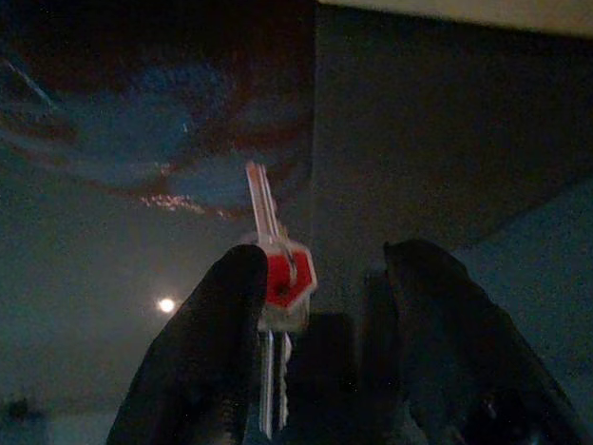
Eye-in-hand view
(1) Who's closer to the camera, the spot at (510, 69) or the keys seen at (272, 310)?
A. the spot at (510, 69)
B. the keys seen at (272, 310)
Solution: B
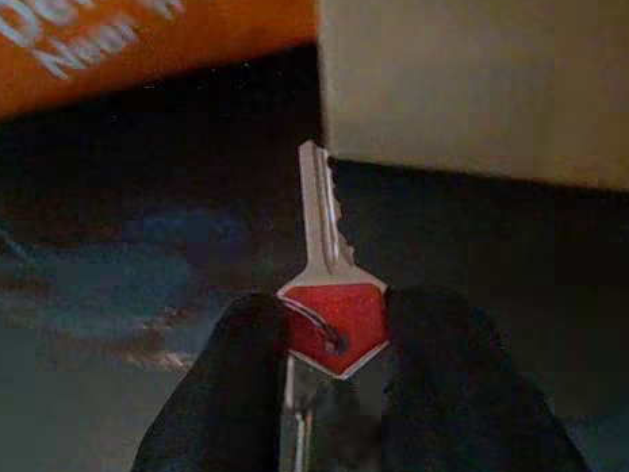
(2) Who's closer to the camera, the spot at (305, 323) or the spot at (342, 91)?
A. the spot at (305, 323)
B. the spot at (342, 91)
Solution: A
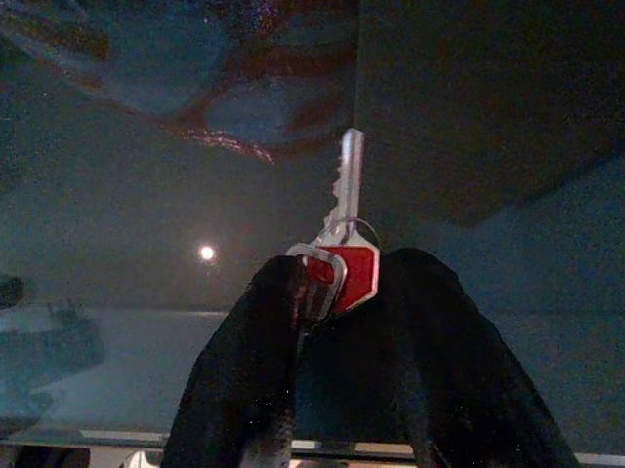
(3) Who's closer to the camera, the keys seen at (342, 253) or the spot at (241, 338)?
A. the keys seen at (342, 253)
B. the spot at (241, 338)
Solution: B
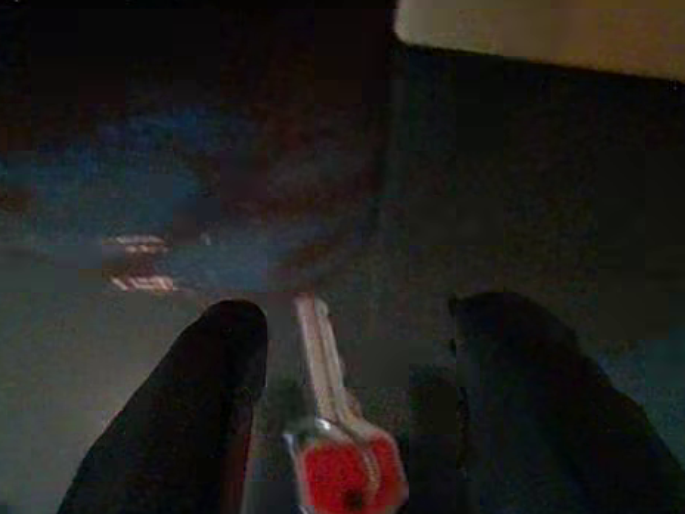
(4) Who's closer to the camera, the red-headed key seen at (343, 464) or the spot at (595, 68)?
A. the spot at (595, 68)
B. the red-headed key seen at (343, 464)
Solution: B
